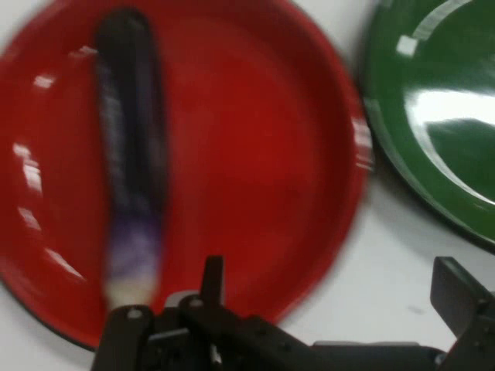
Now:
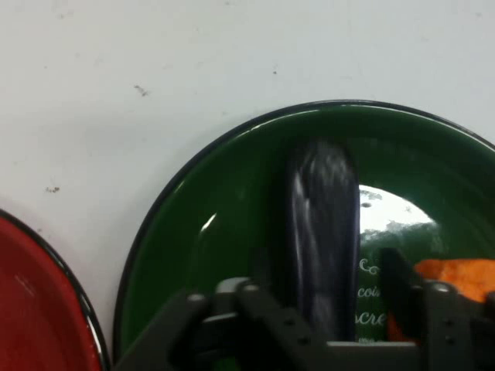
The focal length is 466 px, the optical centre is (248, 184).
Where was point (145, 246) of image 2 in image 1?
[385, 16]
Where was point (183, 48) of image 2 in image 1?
out of view
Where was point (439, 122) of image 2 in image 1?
out of view
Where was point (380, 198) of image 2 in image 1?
out of view
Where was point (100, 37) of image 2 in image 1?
out of view
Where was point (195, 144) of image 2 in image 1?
out of view
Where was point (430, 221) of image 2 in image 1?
out of view
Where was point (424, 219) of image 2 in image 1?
out of view
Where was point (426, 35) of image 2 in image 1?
out of view
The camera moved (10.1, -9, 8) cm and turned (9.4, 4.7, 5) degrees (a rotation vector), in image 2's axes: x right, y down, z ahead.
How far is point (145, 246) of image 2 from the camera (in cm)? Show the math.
Same point in image 1: (385, 16)
Lens distortion: small
With the camera's turn undone = (385, 16) rotated by (-9.4, -4.7, -5) degrees = (328, 92)
Parallax in x = 328 - 145 = 183 px
Pixels from centre = 328 - 248 = 80 px
Depth = (focal length * move right - pixels from centre * move ahead) / parallax = (466 * 10.1 - 80 * 8) / 183 = (4706.6 - 640) / 183 = 4066.6 / 183 = 22.2 cm
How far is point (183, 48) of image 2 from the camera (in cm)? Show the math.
Same point in image 1: out of view, so can't triangulate
Depth by eye: about 30.3 cm
